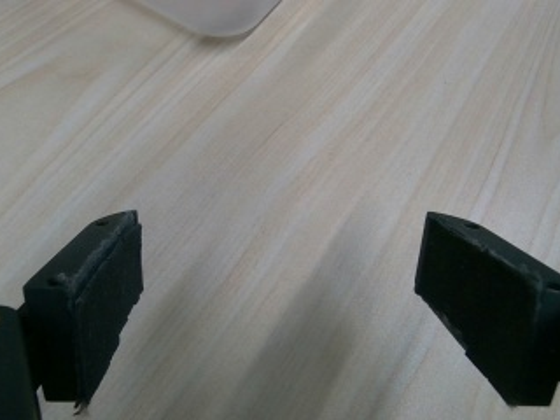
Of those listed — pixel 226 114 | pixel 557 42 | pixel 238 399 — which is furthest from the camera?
pixel 557 42

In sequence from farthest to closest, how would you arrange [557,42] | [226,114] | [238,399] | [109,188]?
[557,42]
[226,114]
[109,188]
[238,399]

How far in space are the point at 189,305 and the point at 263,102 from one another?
0.087m

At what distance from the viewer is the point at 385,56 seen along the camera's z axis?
0.589ft

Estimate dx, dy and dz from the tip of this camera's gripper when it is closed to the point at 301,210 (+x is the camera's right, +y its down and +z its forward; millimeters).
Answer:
(8, -7, 27)

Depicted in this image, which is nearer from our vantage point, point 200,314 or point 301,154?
point 200,314

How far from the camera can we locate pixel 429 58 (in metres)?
0.183

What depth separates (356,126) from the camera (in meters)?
0.160

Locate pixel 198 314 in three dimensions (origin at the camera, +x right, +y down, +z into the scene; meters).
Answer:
(-0.026, 0.033, 0.120)

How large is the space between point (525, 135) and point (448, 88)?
0.038m

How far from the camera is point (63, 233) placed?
0.403ft

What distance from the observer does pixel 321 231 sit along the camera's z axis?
0.138 m

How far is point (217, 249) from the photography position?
0.130 metres

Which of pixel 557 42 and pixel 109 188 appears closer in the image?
pixel 109 188

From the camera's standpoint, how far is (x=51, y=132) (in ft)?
0.451

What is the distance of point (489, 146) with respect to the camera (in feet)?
0.547

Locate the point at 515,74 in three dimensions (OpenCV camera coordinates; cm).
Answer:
(11.0, -6.4, 18.7)

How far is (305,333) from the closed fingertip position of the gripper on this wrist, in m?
0.034

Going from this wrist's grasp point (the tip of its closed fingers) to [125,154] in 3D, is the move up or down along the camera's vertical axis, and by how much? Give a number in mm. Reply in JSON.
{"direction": "up", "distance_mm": 28}

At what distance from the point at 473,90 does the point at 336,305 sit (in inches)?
4.77

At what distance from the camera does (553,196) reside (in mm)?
161

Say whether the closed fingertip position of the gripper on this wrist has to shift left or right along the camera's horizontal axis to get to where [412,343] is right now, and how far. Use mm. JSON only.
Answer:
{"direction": "right", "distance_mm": 43}

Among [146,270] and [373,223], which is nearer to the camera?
[146,270]

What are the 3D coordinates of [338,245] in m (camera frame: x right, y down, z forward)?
(0.020, 0.013, 0.137)

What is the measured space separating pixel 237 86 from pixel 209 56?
0.065ft

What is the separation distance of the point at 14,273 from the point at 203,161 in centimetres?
7.4
